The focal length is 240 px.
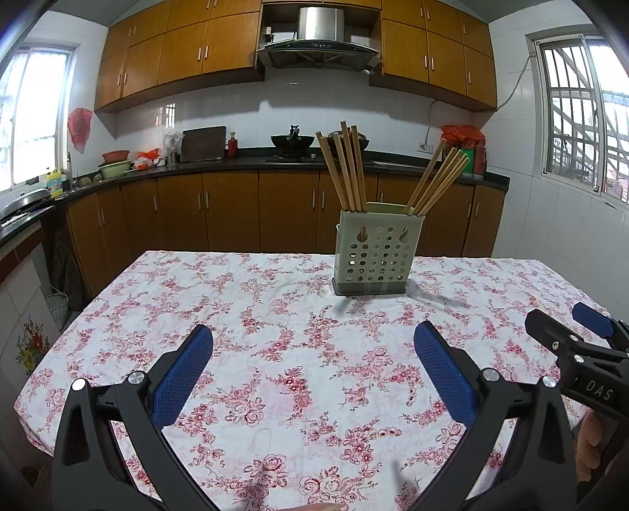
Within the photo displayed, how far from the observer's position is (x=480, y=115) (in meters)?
1.648

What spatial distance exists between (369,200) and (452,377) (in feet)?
5.112

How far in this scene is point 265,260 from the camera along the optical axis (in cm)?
50.7

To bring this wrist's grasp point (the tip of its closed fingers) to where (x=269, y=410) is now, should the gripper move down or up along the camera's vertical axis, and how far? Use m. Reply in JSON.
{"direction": "down", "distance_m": 0.120}

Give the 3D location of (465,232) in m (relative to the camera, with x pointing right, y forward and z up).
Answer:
(1.213, 1.657, 0.179)

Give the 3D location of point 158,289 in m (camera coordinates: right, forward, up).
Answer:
(-0.285, 0.377, -0.063)

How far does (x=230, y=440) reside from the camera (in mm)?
167

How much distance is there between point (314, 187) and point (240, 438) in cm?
145.7

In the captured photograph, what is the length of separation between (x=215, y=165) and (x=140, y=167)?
94.1 cm

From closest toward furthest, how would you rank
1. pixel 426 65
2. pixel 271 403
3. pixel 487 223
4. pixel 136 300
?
pixel 271 403 → pixel 136 300 → pixel 426 65 → pixel 487 223

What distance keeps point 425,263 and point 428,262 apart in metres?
0.012

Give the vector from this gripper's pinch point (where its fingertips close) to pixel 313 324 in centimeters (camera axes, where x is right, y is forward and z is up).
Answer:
(0.0, 20.4, -6.3)

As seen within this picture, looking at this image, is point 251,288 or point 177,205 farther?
point 177,205

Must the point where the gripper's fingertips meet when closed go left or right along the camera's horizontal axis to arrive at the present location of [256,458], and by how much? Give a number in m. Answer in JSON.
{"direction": "left", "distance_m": 0.050}

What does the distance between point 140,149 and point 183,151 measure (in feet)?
1.931

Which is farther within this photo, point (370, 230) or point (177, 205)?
point (177, 205)

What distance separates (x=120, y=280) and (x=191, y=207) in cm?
125.7

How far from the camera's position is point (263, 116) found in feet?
5.855

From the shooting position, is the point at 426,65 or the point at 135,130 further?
the point at 135,130

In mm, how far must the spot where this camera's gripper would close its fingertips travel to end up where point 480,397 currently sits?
94

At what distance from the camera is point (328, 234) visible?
5.354 feet

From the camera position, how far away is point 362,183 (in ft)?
1.036

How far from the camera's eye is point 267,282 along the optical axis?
431 mm

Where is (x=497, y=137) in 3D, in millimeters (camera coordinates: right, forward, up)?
(1639, 1500, 1051)

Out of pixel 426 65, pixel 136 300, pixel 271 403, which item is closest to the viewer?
pixel 271 403

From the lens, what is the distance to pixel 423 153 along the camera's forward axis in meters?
1.940

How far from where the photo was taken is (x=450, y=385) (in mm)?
72
